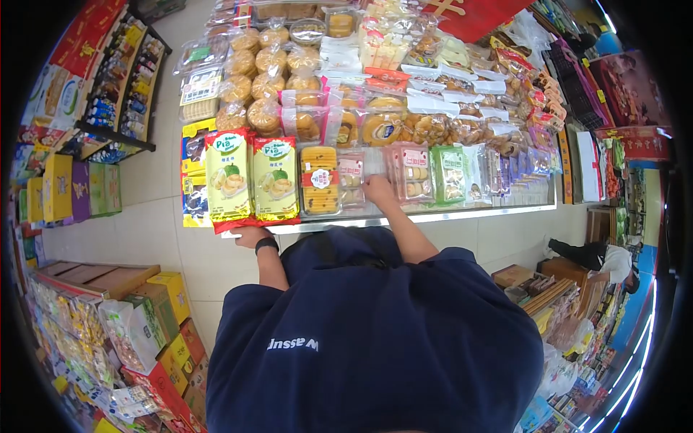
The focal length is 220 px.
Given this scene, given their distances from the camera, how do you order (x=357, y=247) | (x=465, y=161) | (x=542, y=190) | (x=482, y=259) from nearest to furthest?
1. (x=357, y=247)
2. (x=465, y=161)
3. (x=542, y=190)
4. (x=482, y=259)

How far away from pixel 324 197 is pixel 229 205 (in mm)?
256

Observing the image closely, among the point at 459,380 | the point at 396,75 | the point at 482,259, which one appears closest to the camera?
the point at 459,380

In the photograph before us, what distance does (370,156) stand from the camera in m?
0.706

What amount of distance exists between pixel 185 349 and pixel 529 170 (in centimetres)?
219.4

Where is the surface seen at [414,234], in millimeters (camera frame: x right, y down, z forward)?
(158, 29, 473)

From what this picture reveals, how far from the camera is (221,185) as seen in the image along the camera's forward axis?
45.0 cm

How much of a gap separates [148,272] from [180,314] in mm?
401

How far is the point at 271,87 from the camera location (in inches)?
19.88

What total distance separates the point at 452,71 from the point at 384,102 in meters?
0.307

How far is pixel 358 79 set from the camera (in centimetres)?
52.9

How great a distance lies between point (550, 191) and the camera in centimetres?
82.2

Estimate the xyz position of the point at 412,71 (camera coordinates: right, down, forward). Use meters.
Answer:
(0.206, -0.452, 0.527)

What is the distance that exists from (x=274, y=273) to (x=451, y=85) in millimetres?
771

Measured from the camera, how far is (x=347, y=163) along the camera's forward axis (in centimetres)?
64.5

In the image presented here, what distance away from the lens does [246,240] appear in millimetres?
589

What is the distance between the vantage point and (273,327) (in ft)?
0.852

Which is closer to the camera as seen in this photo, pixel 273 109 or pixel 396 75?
pixel 273 109

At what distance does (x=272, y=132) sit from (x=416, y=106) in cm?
41.1

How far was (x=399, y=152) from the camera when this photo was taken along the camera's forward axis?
1.997 feet

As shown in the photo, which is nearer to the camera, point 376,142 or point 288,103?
point 288,103

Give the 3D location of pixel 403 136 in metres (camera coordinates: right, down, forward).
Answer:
(0.197, -0.284, 0.676)

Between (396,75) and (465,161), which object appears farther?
(465,161)
